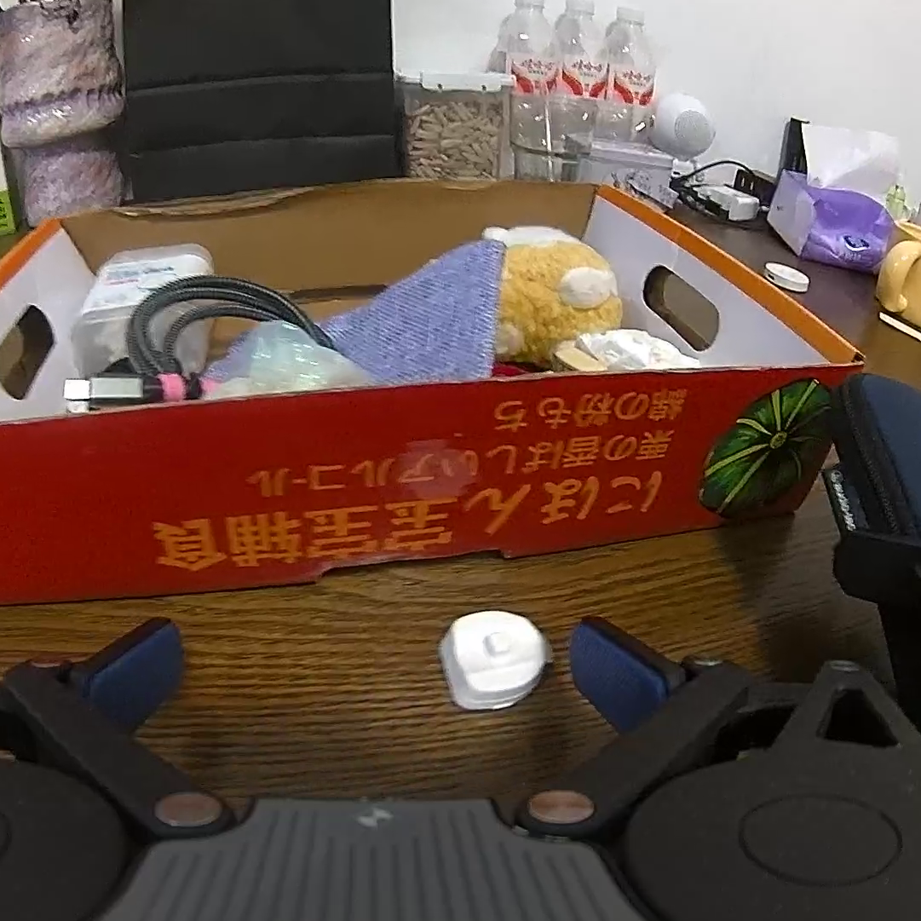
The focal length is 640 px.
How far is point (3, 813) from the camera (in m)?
0.051
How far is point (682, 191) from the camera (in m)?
0.628
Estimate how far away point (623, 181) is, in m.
0.565
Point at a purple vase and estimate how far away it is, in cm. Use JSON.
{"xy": [58, 100], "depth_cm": 46.7}
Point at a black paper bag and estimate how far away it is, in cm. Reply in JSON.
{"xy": [259, 40], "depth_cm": 47.5}
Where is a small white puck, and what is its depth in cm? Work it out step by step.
Position in the image: (494, 656)
Edges: (443, 671), (548, 647)
Apparent size = √((548 − 443)² + (671 − 647)²) = 108 px
Physical size ≈ 2.9 cm
Depth = focal length × physical size / apparent size = 640 × 2.9 / 108 = 17.2 cm
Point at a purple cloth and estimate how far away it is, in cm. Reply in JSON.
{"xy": [425, 314], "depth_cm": 24.8}
